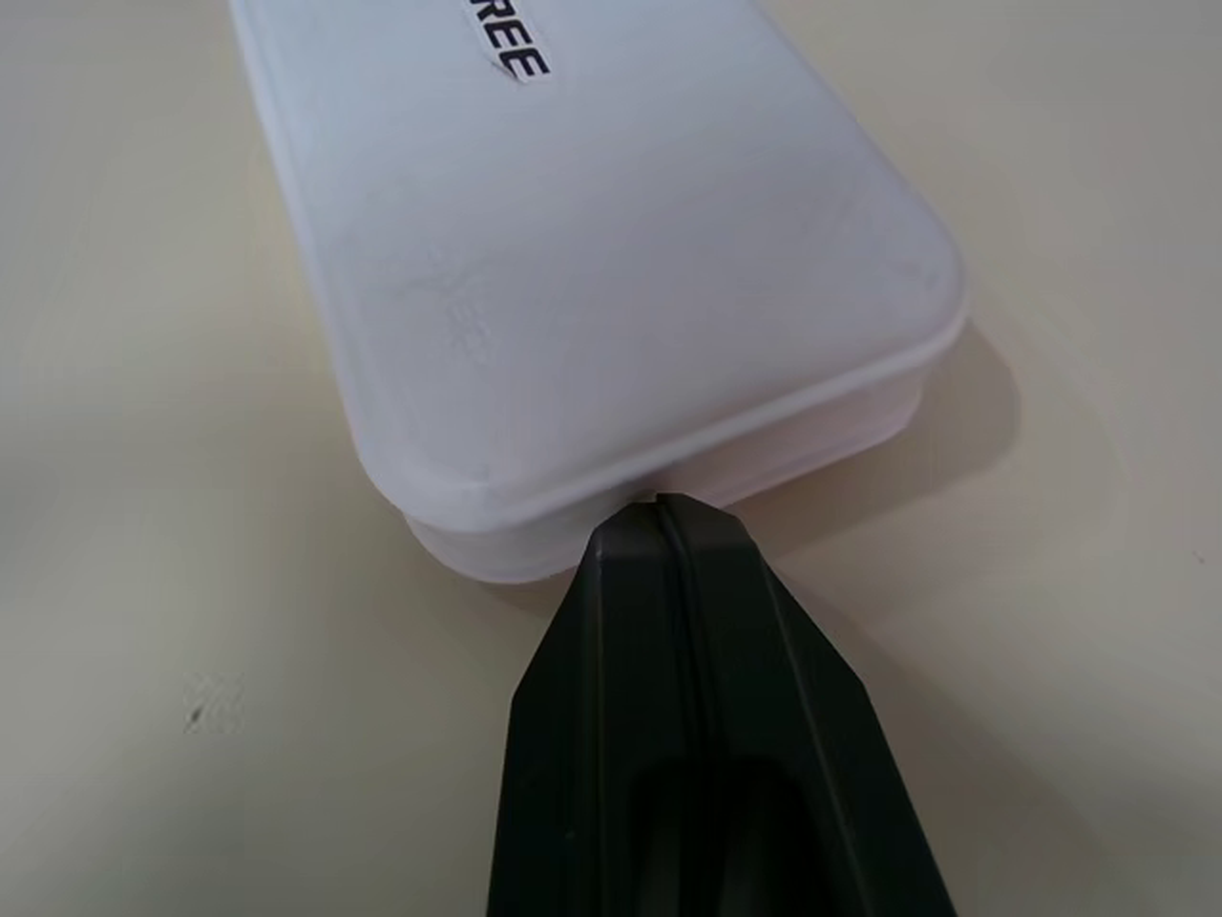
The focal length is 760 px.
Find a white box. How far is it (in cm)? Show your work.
Position in the image: (621, 266)
Edge pixels: (319, 308), (874, 147)
Apparent size = sqrt((874 - 319)^2 + (308 - 147)^2) = 578 px
Physical size: about 7.8 cm
Depth = focal length * physical size / apparent size = 760 * 7.8 / 578 = 10.3 cm
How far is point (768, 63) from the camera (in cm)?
11.2
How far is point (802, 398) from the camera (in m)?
0.087
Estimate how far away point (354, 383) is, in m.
0.089
